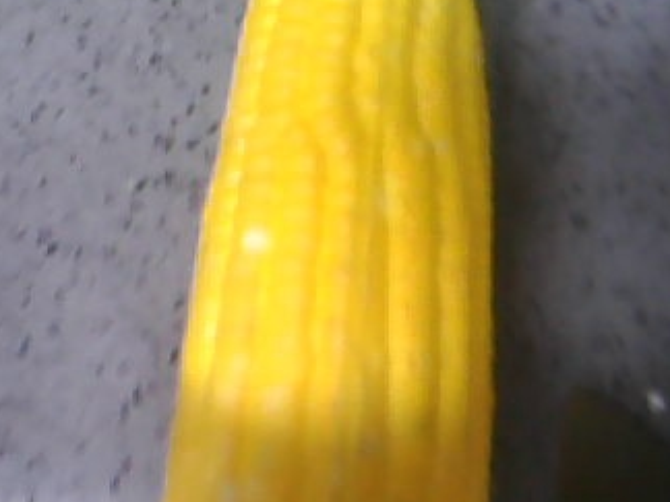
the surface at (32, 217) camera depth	21 cm
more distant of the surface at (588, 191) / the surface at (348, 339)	the surface at (588, 191)
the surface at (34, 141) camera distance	21 cm
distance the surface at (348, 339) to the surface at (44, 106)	10 cm
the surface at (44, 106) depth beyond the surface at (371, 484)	7 cm
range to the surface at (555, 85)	20 cm
